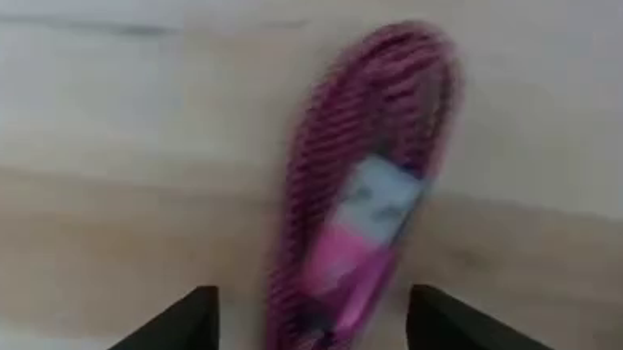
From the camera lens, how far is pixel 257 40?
0.10 meters

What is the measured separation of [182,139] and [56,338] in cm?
5.4

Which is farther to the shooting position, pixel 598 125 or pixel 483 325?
pixel 598 125

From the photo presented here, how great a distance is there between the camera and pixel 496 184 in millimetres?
110

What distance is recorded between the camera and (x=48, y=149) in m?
0.10

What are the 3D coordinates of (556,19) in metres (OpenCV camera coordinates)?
(0.046, -0.029, 0.104)

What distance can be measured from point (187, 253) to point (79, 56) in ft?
0.15

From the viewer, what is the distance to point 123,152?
0.10m

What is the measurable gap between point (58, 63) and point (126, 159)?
22 millimetres

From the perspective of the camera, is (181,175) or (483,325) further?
(181,175)

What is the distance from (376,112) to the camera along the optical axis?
3.90 inches

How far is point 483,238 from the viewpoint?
112 millimetres

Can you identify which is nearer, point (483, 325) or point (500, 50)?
point (483, 325)

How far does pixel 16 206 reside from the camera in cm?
10.3

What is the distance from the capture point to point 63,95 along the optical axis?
0.10 m

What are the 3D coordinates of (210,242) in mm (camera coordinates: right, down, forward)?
(-22, 14, 108)

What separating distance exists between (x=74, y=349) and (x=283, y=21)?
85 millimetres

